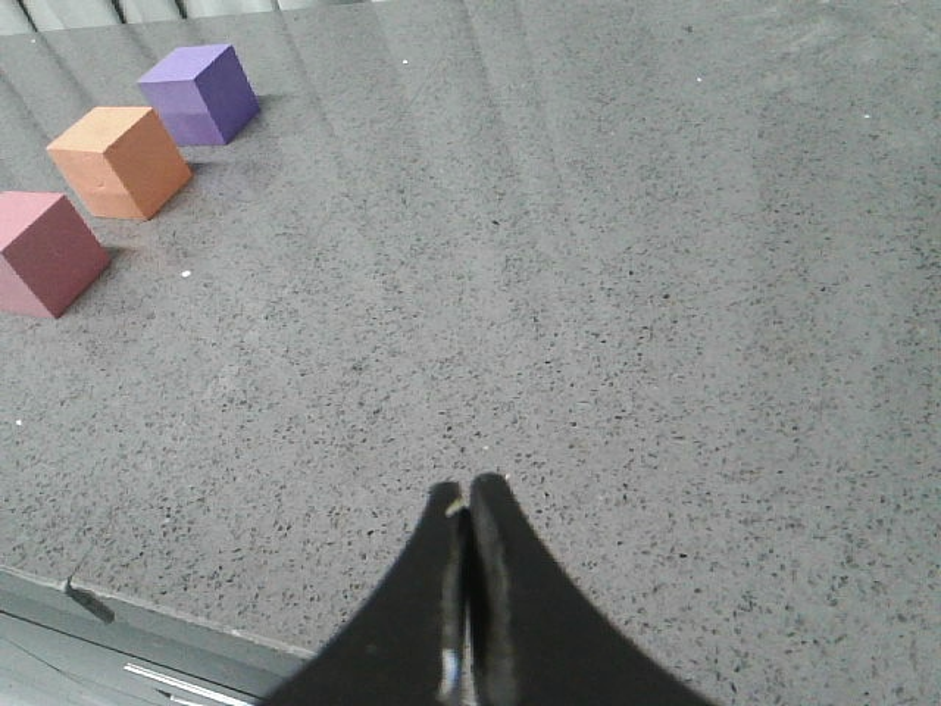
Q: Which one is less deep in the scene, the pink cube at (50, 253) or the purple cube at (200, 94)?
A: The nearer one is the pink cube.
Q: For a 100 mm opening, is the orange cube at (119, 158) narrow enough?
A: Yes
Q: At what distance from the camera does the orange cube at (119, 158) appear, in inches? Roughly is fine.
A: The orange cube at (119, 158) sits about 20 in away.
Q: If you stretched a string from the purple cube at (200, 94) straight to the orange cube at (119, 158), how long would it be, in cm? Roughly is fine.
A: 10 cm or so.
